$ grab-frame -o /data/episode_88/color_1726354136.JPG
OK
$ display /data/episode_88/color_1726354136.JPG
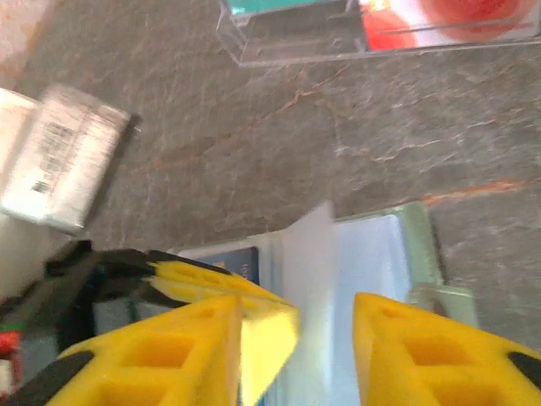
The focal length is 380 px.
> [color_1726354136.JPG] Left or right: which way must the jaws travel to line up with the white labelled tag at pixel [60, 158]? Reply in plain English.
It's left for the white labelled tag at pixel [60, 158].
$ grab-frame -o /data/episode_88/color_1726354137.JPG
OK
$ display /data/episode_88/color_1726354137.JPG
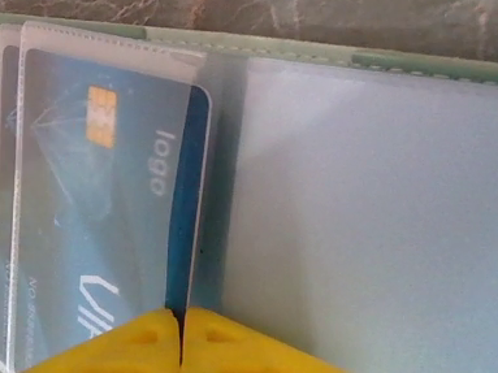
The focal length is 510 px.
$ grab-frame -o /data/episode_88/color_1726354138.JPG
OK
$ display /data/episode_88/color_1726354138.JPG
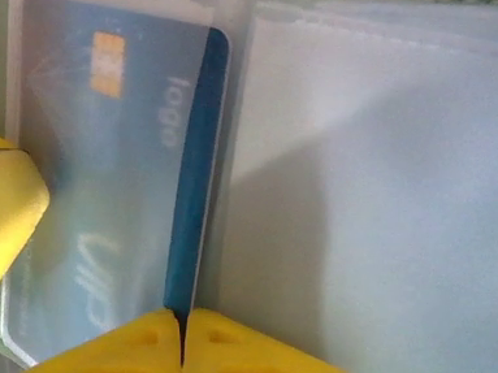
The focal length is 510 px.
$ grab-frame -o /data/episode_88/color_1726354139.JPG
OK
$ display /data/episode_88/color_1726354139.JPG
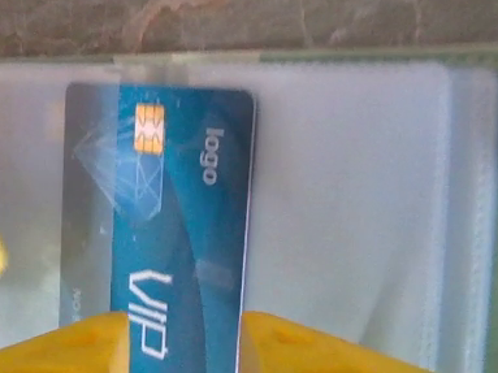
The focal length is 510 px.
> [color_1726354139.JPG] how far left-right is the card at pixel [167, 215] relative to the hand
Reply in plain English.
Close to 0.4 centimetres left.
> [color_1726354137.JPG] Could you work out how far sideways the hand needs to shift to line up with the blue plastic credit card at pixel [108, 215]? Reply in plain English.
Best guess: 1.7 centimetres left.
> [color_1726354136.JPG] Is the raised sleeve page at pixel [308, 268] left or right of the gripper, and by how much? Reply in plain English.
My estimate is 0.5 centimetres right.
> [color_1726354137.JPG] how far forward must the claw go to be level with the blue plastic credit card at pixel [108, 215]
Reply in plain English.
Approximately 2.2 centimetres.
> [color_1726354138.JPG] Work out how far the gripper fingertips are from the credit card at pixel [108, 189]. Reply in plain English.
The gap is 3.6 centimetres.
